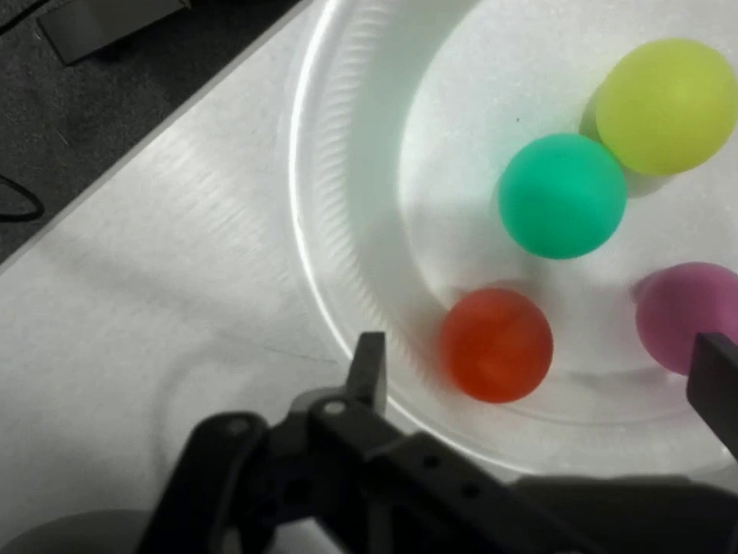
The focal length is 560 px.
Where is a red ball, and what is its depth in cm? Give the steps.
Pixel: (497, 345)
Opposite edges: (446, 314), (544, 376)
Apparent size = √((544 − 446)² + (376 − 314)²) = 116 px
Actual size ≈ 4.0 cm
Distance from the camera = focal length × actual size ÷ apparent size = 560 × 4.0 ÷ 116 = 19.3 cm
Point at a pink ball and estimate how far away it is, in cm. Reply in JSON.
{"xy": [693, 315], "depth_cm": 18.0}
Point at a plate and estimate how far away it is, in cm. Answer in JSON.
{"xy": [332, 155], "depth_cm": 17.8}
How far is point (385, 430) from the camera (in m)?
0.107
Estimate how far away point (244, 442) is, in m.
0.103
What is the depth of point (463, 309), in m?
0.198
